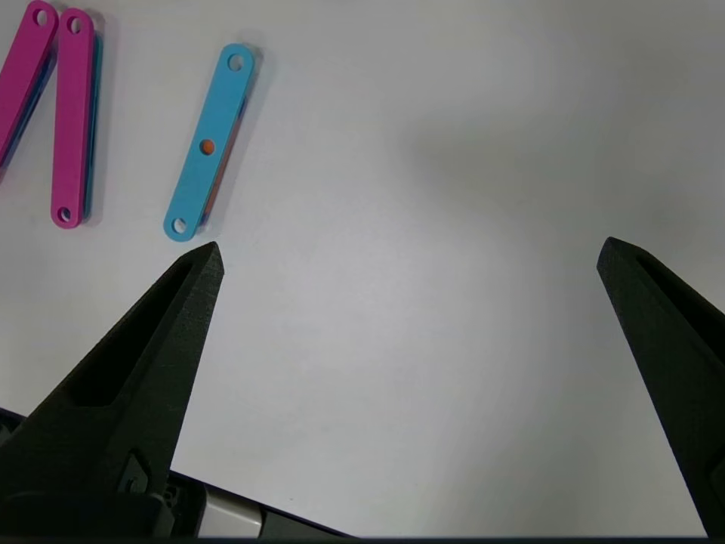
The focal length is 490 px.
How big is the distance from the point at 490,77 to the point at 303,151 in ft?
0.372

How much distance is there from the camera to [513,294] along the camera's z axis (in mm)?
287

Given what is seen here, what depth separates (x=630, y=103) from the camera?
26.2 cm

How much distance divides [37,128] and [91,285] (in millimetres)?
106

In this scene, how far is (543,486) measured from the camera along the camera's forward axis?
0.998 ft

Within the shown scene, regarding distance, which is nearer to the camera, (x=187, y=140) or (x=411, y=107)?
(x=411, y=107)

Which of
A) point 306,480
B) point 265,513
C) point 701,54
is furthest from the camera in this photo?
point 265,513

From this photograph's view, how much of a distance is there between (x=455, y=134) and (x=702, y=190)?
13.7cm

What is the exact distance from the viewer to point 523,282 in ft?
0.936

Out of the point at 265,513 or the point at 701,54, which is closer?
the point at 701,54

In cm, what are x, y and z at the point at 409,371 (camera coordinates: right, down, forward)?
(2.9, 6.2, 30.5)

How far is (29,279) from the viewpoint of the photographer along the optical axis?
0.339 metres

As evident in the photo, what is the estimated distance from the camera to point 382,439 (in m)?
0.316

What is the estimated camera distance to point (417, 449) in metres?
0.314

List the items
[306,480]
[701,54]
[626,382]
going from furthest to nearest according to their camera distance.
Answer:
1. [306,480]
2. [626,382]
3. [701,54]

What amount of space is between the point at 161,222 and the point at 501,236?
0.211 m

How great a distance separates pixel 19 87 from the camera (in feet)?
0.990

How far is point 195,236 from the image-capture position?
31.3 centimetres

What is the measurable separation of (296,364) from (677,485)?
24.6 cm

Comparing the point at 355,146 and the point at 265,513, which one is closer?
the point at 355,146

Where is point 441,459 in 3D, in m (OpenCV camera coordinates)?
(0.051, 0.120, 0.312)

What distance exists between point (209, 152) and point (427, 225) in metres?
0.136

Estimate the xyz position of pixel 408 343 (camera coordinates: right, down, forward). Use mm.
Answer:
(29, 44, 303)
